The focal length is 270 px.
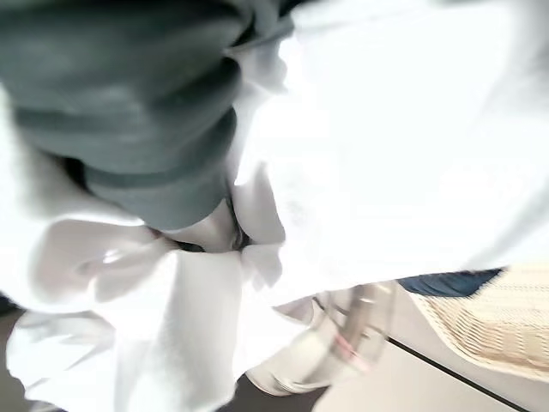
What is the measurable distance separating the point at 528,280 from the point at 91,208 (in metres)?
0.466

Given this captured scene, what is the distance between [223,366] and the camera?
0.098 m

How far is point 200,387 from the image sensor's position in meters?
0.090

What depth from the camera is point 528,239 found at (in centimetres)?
9.4

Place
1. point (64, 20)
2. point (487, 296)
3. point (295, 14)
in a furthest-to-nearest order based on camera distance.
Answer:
point (487, 296) > point (295, 14) > point (64, 20)

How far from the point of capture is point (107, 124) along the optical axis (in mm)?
63

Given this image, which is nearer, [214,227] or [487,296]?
[214,227]

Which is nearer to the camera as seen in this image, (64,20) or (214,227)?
(64,20)

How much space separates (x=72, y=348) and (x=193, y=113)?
99 millimetres

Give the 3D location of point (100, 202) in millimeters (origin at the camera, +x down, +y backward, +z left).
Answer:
(-5, -79, 47)

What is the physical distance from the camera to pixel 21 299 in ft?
0.250

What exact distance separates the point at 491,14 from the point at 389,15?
2.9 cm

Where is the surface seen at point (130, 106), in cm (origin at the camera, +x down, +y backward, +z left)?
(-2.5, -6.0, 2.9)

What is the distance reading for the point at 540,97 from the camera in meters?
0.089

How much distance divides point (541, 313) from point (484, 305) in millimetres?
62

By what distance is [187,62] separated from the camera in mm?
62

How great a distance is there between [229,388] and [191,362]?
0.023 metres

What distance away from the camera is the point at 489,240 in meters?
0.098

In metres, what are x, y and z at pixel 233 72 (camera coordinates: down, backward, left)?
(-0.039, -0.072, 0.007)

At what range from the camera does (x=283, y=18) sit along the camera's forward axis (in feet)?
0.236

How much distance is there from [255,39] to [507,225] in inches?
4.26

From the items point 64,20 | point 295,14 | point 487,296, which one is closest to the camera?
point 64,20

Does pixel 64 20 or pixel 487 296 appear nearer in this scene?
pixel 64 20
